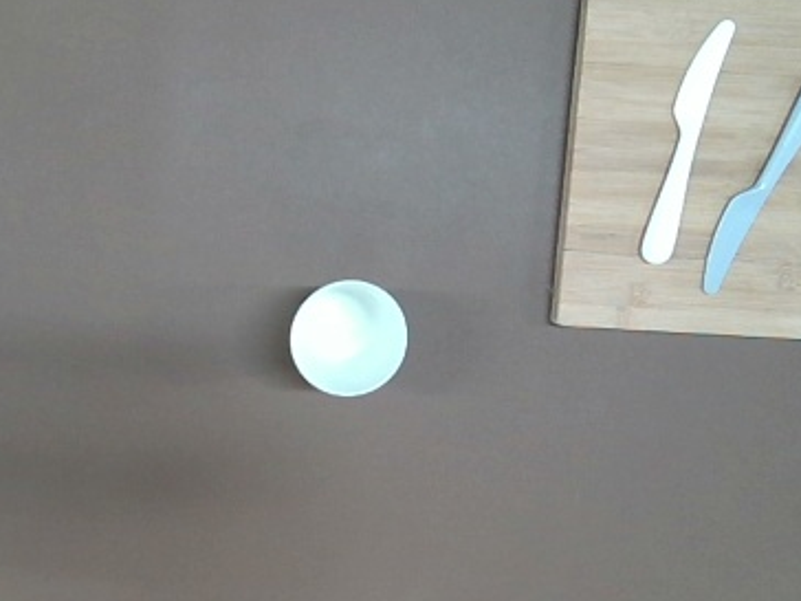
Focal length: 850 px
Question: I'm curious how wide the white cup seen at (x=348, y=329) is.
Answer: Approx. 3.1 inches.

